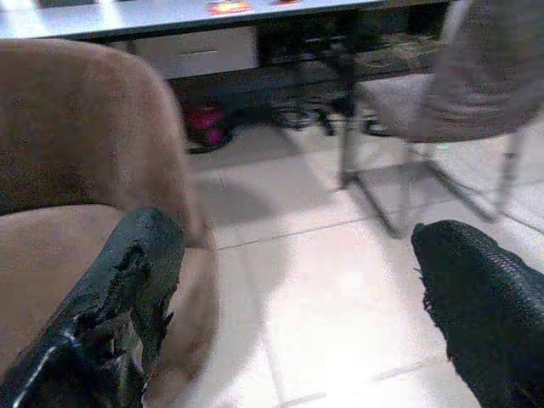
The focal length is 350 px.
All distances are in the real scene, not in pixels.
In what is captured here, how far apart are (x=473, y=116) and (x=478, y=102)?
0.041 metres

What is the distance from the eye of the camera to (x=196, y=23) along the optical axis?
3.002ft

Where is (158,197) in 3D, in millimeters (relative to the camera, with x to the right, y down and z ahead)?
(-210, -6, 634)

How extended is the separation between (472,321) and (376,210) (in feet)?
4.229

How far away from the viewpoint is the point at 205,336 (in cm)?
76.2

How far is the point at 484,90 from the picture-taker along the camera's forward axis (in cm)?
85.4

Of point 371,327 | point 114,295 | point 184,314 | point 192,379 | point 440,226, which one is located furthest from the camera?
point 371,327

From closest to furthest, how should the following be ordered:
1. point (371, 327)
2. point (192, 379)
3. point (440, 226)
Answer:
point (440, 226) < point (192, 379) < point (371, 327)

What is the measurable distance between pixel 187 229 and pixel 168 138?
180 millimetres

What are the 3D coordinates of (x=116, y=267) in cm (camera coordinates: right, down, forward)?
(-3.1, 1.3, 6.8)

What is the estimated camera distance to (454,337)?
0.086 meters

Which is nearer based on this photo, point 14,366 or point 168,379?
point 14,366

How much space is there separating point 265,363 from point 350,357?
219 mm

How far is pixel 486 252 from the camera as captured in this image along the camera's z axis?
76 mm

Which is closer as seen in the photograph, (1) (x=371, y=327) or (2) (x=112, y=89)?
(2) (x=112, y=89)

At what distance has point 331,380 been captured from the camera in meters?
0.835

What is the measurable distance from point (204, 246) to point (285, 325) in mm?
380

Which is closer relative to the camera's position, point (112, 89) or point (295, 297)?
point (112, 89)

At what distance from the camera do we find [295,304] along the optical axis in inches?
39.95

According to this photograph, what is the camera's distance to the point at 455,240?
0.083 m

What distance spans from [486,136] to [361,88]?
0.453 meters

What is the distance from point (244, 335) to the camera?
0.941 m

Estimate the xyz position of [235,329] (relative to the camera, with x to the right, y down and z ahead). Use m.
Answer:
(-0.102, 0.360, 0.959)
